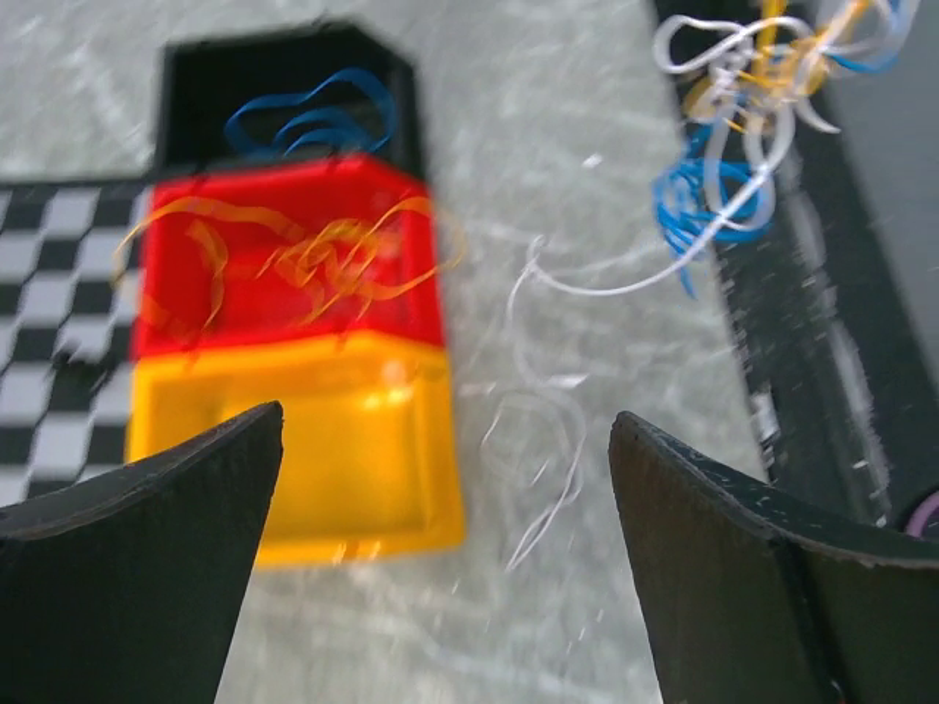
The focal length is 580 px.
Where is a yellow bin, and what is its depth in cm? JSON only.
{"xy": [370, 477], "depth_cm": 37.8}
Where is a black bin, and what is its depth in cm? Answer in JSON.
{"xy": [213, 74], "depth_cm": 42.3}
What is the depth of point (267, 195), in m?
0.376
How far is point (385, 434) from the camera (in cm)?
38.6
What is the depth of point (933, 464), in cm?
35.4
